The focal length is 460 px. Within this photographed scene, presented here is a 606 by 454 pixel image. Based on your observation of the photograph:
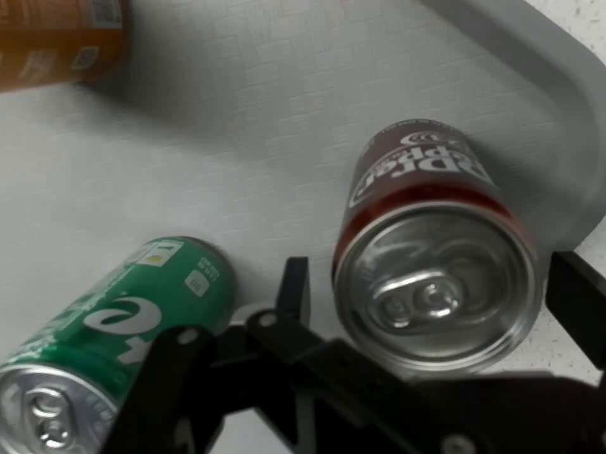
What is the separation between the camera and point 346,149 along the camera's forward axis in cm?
21.5

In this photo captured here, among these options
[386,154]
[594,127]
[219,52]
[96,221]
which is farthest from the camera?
[96,221]

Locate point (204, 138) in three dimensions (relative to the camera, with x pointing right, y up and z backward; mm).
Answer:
(-46, 42, -224)

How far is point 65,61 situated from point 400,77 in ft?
0.431

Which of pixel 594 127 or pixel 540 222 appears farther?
pixel 540 222

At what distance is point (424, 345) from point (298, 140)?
122 millimetres

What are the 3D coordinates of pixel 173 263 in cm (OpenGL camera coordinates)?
(-5.9, -1.7, -21.8)

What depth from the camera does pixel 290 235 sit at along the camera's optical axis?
23.7 centimetres

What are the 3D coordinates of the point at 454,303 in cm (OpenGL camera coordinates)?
(4.1, -2.1, -12.0)

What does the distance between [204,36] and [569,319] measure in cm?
18.3

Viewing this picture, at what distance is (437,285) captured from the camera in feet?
0.388

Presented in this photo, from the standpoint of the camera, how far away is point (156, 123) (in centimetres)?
22.5

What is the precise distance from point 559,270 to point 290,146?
0.127 m

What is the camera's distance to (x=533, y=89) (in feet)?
0.624

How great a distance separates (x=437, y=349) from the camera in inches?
5.00

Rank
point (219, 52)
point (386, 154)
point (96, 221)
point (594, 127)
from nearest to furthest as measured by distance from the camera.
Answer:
point (386, 154) < point (594, 127) < point (219, 52) < point (96, 221)

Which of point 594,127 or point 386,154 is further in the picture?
point 594,127

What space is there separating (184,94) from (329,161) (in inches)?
2.89

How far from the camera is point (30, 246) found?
0.265m

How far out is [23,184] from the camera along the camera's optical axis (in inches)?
9.85

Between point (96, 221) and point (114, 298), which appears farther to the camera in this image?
point (96, 221)

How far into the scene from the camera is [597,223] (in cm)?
19.2

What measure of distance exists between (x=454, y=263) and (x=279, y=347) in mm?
49
